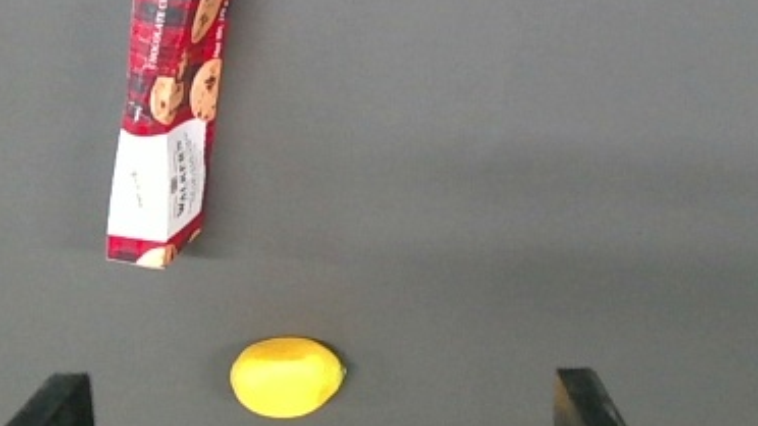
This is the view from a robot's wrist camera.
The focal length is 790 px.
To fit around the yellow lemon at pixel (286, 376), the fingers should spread 6 centimeters.
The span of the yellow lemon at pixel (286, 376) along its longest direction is 8 centimeters.
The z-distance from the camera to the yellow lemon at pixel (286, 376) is 57 centimeters.
